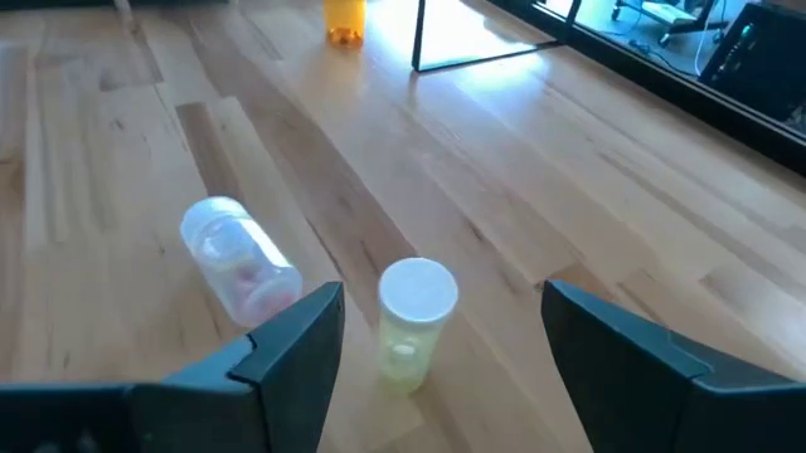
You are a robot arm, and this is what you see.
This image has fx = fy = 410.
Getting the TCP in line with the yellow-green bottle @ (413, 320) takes 0.010 m to the left and 0.016 m down.
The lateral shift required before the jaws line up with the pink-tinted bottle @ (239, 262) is 0.085 m to the left.
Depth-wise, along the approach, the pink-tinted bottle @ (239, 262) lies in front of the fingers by 0.065 m.
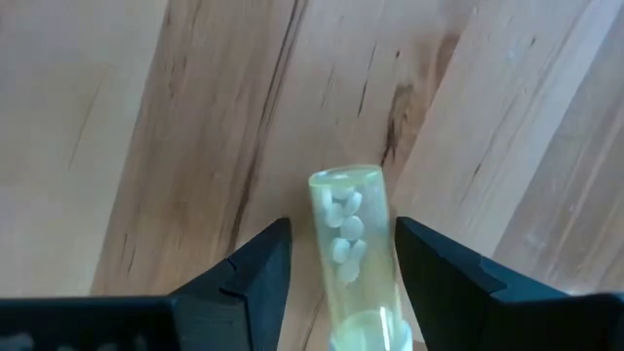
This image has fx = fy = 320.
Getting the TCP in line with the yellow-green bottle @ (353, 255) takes 0.001 m to the right and 0.005 m down.
